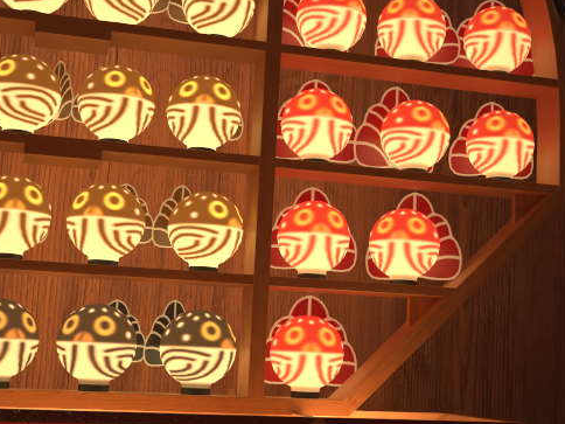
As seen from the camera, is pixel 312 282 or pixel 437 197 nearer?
pixel 312 282

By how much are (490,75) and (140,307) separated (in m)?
0.99

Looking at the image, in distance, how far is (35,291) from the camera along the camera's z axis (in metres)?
2.40

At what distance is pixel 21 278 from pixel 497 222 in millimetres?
1205

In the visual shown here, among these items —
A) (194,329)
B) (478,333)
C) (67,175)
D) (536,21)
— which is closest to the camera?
(194,329)

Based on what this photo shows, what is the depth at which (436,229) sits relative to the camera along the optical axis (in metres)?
2.00

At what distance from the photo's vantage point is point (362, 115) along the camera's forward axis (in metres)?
2.64

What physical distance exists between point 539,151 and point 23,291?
1.20 m

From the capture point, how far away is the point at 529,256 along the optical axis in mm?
2697

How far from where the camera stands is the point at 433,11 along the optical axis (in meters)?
2.03

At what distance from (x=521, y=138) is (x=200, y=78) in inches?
25.3

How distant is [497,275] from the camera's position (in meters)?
2.67

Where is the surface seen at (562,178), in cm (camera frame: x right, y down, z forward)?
(56, -7, 205)

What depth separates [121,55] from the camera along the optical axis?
2523 millimetres

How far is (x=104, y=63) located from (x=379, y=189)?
2.46ft

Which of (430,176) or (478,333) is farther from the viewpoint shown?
(478,333)

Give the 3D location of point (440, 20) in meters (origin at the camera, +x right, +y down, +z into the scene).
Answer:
(0.32, -0.38, 2.04)

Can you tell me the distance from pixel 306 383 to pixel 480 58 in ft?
2.46

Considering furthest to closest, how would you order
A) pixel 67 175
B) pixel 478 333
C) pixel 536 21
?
1. pixel 478 333
2. pixel 67 175
3. pixel 536 21

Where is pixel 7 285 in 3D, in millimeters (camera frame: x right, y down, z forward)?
(-624, 167, 2391)

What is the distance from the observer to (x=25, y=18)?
6.08 ft

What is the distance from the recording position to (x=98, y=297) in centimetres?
243
